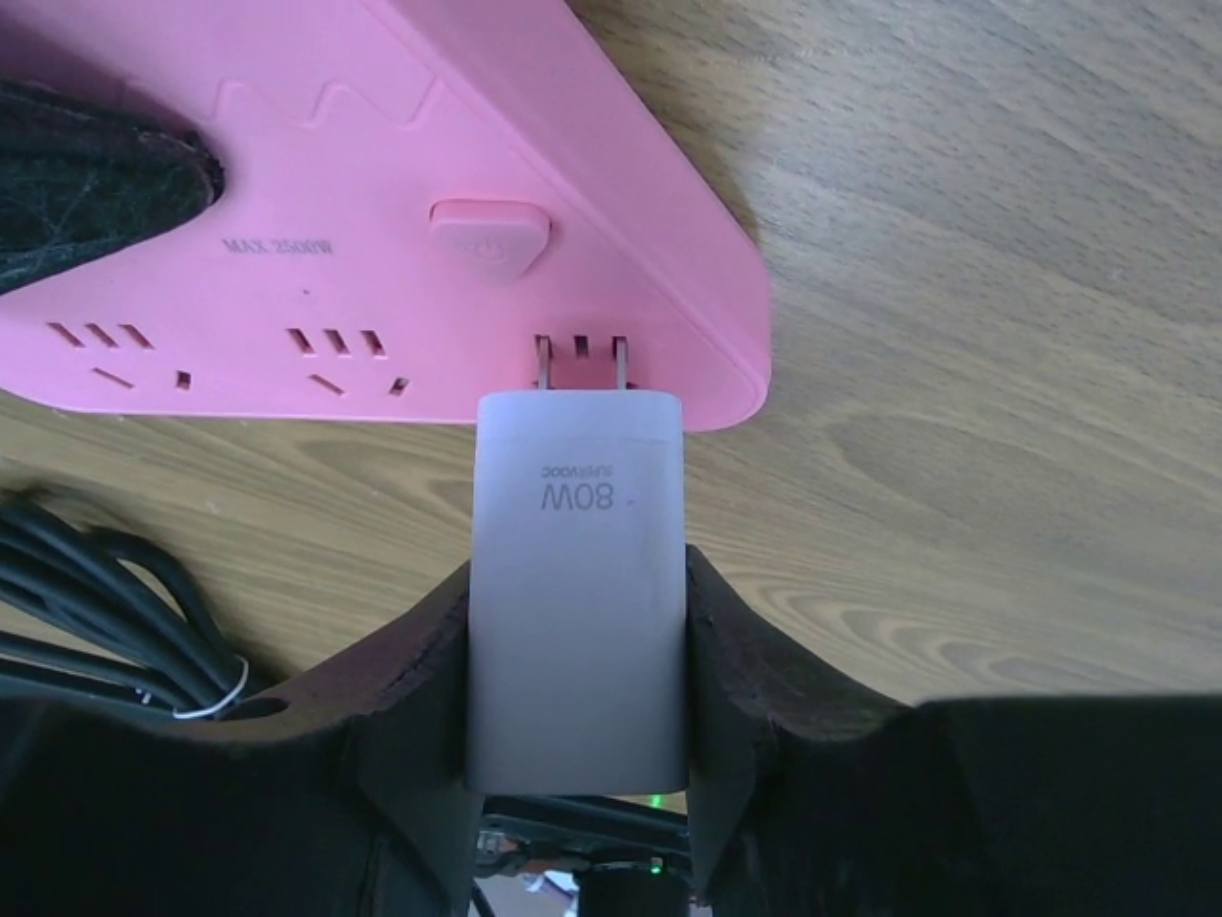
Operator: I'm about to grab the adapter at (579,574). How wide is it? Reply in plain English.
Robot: 1.2 in
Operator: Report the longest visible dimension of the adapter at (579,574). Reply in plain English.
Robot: It's 2.2 in long.
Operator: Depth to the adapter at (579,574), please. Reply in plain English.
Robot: About 4.1 in.
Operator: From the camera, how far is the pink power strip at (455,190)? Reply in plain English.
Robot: Its depth is about 3.8 in.
